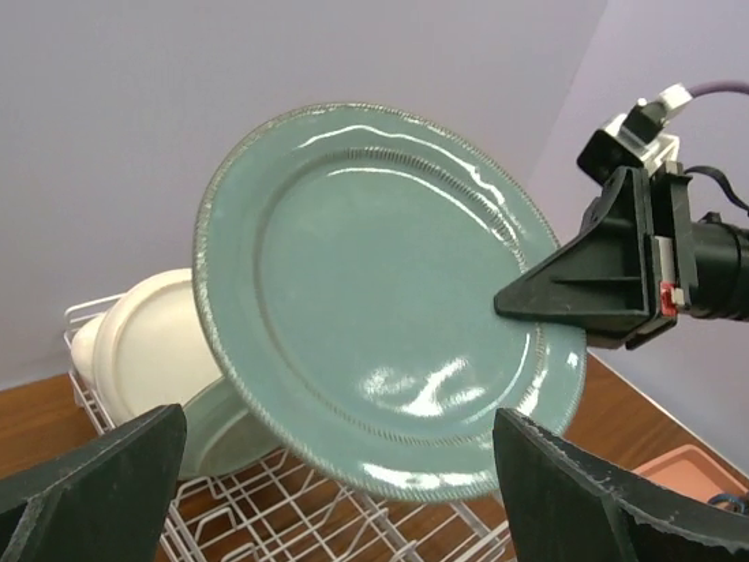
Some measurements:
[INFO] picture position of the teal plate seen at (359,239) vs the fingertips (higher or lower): higher
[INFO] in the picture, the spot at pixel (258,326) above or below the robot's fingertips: above
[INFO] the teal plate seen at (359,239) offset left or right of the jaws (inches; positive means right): 0.2
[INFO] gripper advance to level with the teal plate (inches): 5.4
